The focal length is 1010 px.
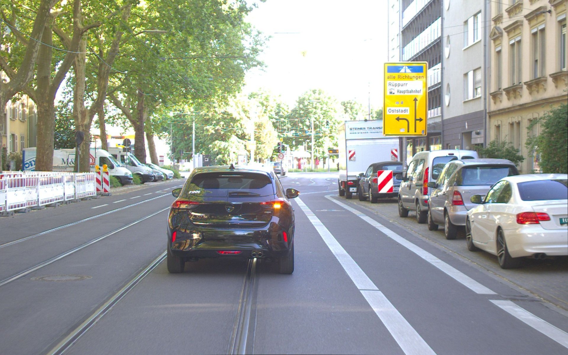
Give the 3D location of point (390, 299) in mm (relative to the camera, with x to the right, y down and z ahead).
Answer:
(1222, 1409, 11429)

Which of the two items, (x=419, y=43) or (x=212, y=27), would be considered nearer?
(x=212, y=27)

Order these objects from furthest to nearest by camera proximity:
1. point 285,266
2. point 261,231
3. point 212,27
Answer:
point 212,27
point 285,266
point 261,231

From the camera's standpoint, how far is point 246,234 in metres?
12.7

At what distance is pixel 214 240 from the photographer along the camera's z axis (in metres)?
12.3

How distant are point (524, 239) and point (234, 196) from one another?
4.38 metres

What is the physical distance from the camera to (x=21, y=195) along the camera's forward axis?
2968 centimetres

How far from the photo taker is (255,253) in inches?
500

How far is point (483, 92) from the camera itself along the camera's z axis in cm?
5109

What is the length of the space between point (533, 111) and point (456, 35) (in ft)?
60.4

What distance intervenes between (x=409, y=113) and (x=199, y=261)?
22058 mm

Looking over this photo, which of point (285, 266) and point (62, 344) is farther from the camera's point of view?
point (285, 266)

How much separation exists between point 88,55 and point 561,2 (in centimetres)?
3264

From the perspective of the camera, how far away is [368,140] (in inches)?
1597

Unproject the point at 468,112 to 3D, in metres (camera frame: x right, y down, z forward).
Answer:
(10.06, -3.27, 54.74)

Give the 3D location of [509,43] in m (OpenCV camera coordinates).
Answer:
(10.17, -5.82, 45.36)

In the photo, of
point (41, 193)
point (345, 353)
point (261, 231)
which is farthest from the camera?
point (41, 193)

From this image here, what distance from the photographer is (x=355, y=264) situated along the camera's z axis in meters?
15.0

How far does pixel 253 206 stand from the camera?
1270 cm

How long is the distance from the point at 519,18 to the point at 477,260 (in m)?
29.1

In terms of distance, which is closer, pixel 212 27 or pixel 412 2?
pixel 212 27

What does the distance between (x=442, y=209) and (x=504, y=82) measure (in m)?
25.8

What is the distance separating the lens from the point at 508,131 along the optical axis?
46.3 metres
